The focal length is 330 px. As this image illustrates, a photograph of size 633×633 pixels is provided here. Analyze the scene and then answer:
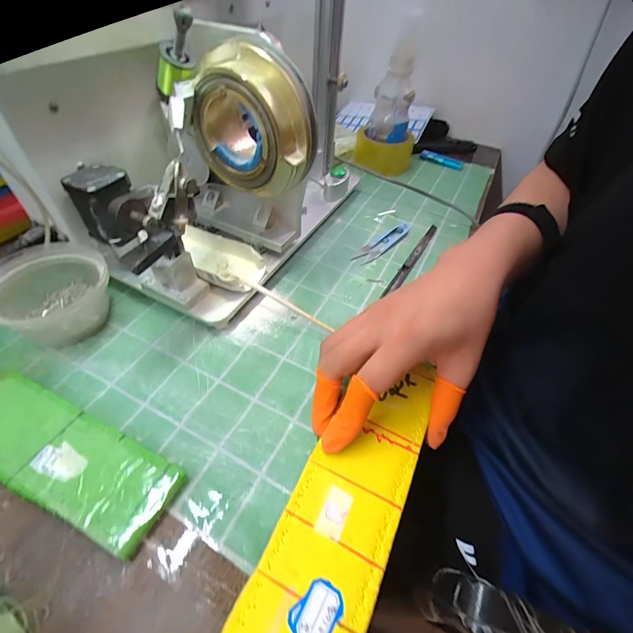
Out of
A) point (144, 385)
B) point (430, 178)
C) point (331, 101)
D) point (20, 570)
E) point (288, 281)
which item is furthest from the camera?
point (430, 178)

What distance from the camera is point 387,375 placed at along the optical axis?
22.4 centimetres

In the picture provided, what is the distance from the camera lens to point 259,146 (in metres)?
0.28

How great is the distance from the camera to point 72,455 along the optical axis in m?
0.23

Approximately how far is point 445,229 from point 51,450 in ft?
1.60

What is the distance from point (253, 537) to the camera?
22.0cm

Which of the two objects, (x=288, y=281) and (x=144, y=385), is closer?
(x=144, y=385)

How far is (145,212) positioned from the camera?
0.780 feet

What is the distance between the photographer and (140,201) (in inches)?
9.13

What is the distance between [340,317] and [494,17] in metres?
0.55

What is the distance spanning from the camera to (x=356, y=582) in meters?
0.19

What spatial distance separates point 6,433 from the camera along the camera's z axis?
0.788ft

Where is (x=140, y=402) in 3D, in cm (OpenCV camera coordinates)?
(-14.6, 7.2, 27.7)

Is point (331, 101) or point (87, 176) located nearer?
point (87, 176)

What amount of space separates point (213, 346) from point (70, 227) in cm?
17.8

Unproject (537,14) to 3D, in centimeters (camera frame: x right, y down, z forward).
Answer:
(35.6, -48.6, 53.7)

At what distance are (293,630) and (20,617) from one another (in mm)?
155

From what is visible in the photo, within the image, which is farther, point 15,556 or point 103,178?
point 103,178

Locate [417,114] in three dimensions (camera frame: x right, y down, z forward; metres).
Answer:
(0.189, -0.380, 0.629)

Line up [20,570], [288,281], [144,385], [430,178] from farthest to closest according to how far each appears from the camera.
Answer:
[430,178], [288,281], [144,385], [20,570]

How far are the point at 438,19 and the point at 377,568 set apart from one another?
0.65 m

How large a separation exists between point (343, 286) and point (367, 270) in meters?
0.04

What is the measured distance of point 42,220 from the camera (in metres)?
0.32
